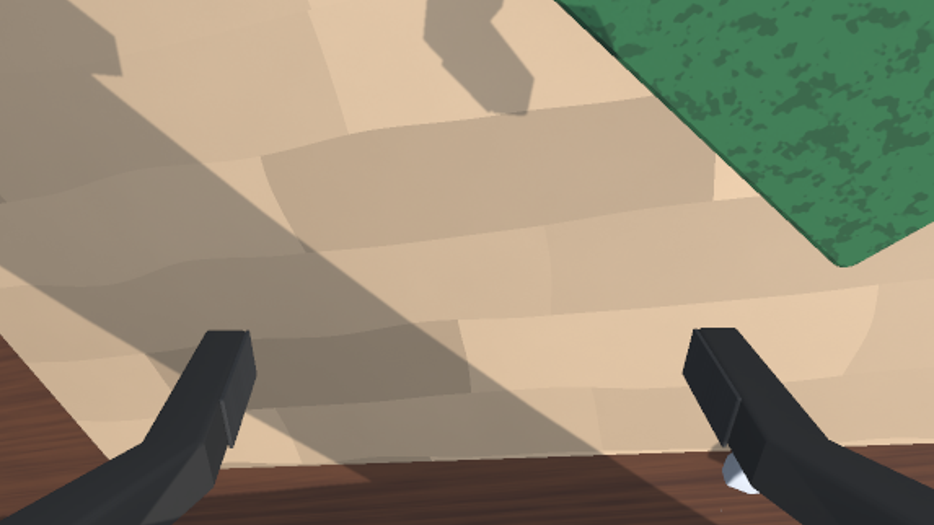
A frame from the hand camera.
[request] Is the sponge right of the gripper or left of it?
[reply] right
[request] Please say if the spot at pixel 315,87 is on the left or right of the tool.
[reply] left
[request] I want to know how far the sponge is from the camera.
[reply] around 108mm
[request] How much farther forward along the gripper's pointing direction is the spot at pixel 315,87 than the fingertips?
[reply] around 64mm
